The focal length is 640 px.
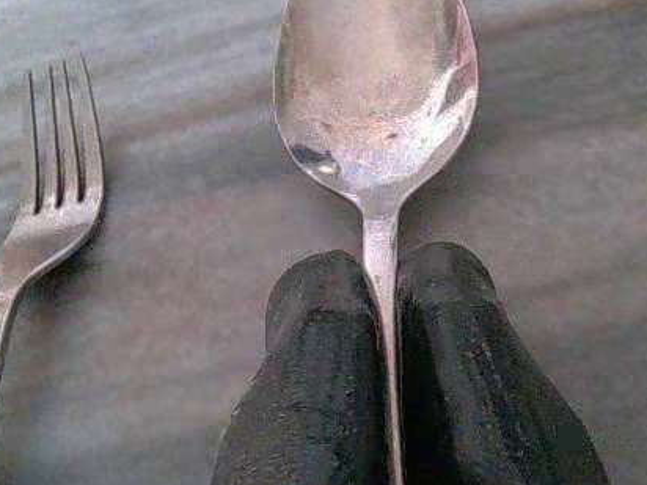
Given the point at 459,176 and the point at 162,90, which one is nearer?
the point at 459,176

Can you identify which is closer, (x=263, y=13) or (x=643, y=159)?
(x=643, y=159)

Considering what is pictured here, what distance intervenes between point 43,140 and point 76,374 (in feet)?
0.227

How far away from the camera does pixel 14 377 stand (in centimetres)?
11.1

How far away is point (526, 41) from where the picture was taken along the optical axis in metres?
0.126

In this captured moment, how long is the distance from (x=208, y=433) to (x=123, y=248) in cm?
4.6

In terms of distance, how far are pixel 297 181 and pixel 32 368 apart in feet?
0.191

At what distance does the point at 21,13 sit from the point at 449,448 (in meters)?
0.205

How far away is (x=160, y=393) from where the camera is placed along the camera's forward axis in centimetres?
10.1

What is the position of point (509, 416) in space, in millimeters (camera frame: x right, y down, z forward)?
(20, 18, 67)

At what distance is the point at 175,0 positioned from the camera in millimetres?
181

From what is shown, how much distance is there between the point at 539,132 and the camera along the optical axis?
0.112 metres

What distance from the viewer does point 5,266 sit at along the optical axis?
0.127 meters

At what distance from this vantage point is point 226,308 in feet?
0.353

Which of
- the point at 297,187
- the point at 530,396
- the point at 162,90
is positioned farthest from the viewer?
the point at 162,90

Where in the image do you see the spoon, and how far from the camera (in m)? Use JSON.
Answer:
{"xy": [376, 46], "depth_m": 0.124}

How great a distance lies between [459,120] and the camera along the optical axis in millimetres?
119

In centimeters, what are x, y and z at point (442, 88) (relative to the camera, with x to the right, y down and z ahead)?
(2.3, -3.0, 12.1)
